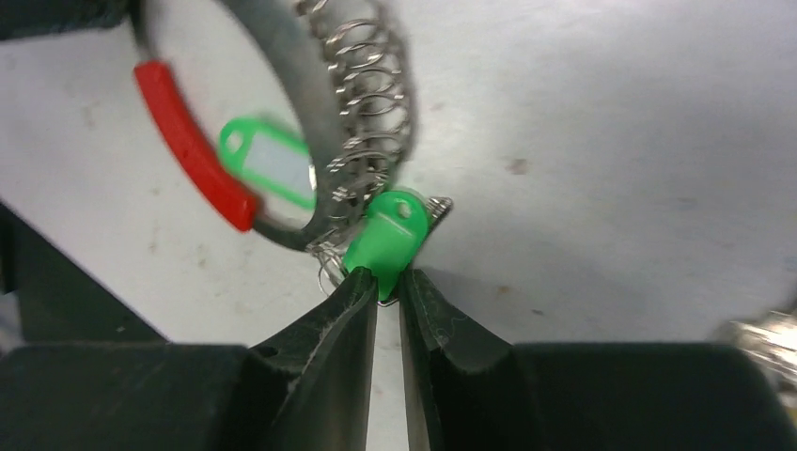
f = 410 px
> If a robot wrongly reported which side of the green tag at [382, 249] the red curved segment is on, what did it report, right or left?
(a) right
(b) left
a
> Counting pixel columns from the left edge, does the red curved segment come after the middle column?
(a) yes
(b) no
b
